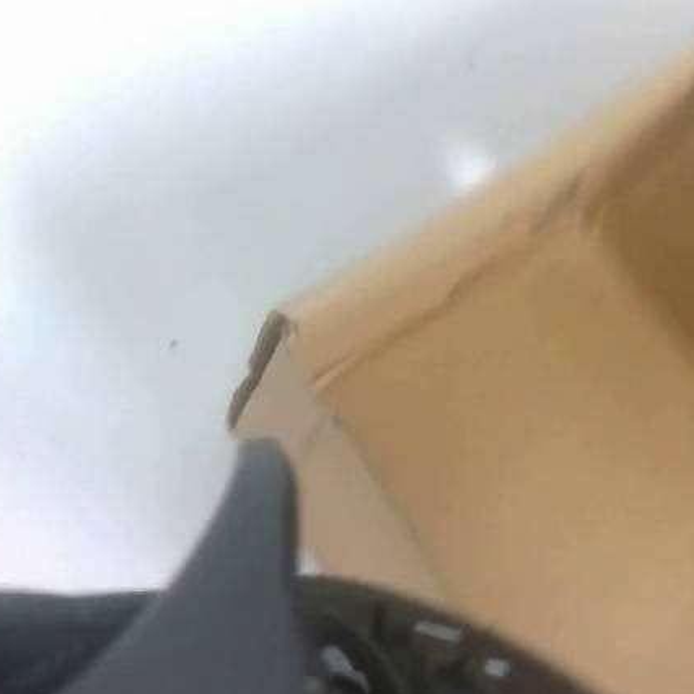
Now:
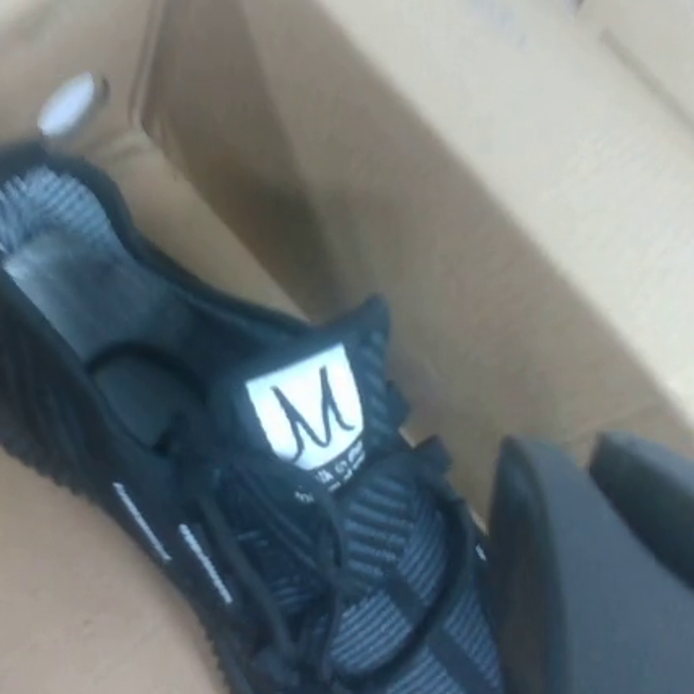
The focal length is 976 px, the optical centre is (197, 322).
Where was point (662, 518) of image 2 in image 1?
on the gripper
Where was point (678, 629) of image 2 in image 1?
on the gripper
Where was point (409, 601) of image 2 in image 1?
out of view
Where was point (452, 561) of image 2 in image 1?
out of view
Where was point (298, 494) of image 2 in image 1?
out of view
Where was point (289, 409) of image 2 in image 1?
out of view
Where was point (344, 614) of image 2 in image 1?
out of view
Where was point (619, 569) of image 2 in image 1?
on the gripper
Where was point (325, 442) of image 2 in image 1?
out of view
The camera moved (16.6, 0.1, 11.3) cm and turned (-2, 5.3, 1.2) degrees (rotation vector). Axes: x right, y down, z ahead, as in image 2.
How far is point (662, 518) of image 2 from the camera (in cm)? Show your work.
In image 1: it moves with the camera, so can't triangulate
Depth ≈ 9.8 cm
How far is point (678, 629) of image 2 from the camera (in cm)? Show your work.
In image 1: it moves with the camera, so can't triangulate
Depth ≈ 7.1 cm
